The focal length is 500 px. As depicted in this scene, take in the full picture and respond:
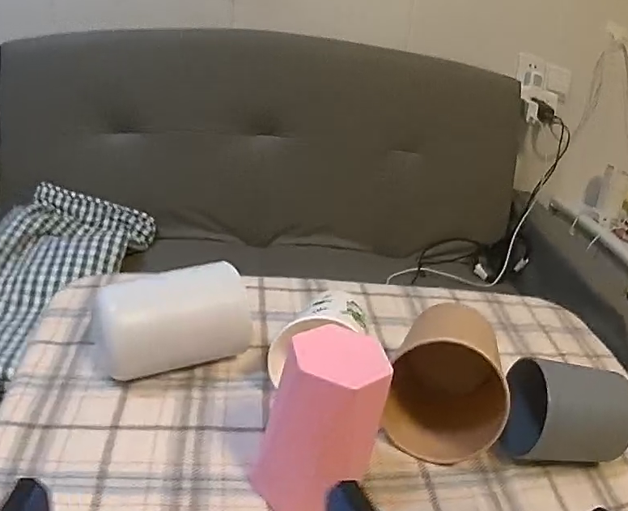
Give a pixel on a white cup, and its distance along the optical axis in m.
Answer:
(173, 318), 0.310 m

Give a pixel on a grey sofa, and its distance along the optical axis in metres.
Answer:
(253, 169), 1.001 metres

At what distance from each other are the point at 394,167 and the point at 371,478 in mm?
830

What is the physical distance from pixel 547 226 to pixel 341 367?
0.95 metres

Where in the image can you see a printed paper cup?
(318, 328)

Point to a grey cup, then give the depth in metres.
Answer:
(573, 413), 0.290 metres

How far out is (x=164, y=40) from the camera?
35.69 inches

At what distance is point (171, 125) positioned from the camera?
95.4 cm

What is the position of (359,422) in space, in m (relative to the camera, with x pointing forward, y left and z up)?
(0.223, -0.023, -0.076)

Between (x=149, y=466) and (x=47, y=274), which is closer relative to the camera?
(x=149, y=466)

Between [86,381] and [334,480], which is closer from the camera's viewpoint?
[334,480]

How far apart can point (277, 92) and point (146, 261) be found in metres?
0.43

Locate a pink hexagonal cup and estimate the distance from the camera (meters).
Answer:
(323, 422), 0.220 meters

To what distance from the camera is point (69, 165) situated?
3.066 feet

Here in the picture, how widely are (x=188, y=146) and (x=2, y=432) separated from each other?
790mm

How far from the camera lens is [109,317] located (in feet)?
0.96

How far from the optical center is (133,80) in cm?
91.8

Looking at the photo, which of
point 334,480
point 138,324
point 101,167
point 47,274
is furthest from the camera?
point 101,167

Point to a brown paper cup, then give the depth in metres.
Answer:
(447, 383), 0.362 metres

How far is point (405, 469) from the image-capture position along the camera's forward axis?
294mm

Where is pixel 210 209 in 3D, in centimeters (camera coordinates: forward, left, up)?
(100.7, 20.7, 9.7)

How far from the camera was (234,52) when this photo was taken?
93.2cm

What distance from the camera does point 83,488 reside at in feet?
0.76
